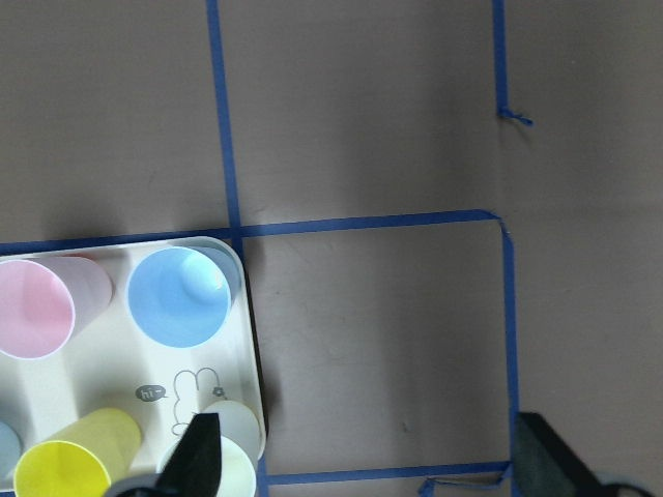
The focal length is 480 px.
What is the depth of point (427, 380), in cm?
43.4
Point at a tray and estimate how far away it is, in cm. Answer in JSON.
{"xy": [111, 367], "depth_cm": 43.1}
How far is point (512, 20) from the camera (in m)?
0.393
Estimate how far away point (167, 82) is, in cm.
39.9
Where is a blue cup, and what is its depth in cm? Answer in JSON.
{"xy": [182, 289], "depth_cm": 39.9}
